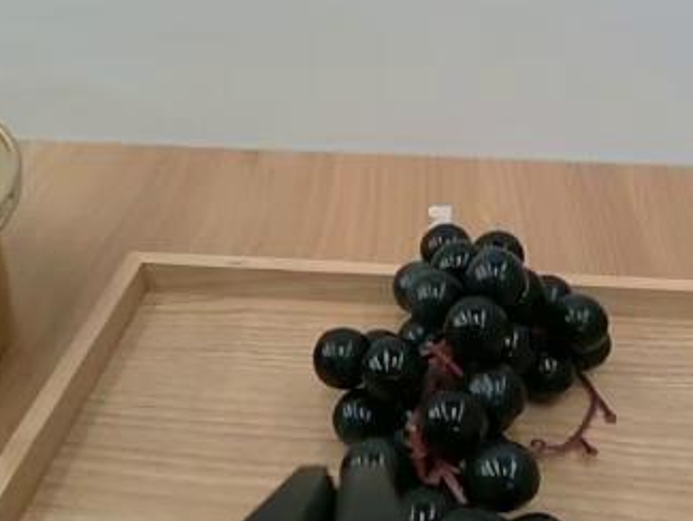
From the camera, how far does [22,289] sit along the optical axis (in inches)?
15.21

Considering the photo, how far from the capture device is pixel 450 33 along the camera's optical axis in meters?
0.440

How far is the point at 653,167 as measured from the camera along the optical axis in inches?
18.16

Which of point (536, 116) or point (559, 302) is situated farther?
point (536, 116)

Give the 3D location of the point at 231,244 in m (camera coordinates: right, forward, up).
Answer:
(-0.055, 0.410, 0.008)

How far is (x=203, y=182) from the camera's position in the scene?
463 millimetres

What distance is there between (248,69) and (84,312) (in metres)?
0.172

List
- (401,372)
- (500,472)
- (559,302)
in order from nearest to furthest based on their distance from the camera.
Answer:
(500,472)
(401,372)
(559,302)

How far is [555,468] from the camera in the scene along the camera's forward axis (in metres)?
0.273

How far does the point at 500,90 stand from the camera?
0.453 m

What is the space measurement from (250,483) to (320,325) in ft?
0.273

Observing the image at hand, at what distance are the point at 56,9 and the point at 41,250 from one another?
0.141 metres

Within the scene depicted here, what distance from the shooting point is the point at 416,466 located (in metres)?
0.243

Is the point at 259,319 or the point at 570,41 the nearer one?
the point at 259,319

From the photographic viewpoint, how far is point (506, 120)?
1.517 feet

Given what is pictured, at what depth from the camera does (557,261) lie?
0.387 meters

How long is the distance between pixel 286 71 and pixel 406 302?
0.215 meters

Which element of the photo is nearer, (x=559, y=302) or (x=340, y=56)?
(x=559, y=302)

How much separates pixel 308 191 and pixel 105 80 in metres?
0.135

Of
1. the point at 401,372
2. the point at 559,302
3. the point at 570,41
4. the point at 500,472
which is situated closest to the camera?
the point at 500,472

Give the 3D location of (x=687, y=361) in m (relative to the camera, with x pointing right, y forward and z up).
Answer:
(0.134, 0.313, -0.040)

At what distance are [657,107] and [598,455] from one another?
0.243 meters

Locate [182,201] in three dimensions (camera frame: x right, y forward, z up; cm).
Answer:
(-8.4, 44.6, 3.0)
